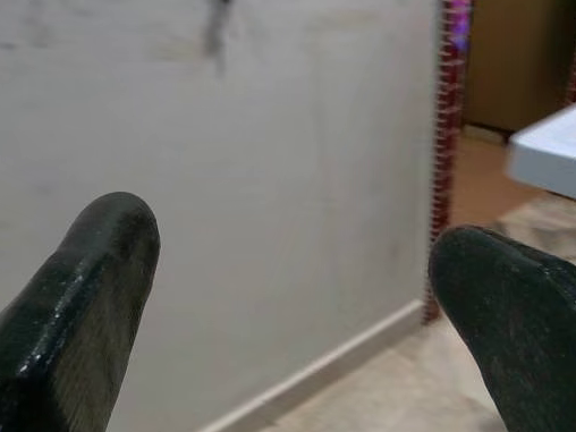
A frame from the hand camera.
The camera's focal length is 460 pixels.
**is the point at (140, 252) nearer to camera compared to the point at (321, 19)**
yes

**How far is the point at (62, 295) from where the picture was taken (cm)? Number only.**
6.3

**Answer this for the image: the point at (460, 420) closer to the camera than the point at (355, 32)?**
no

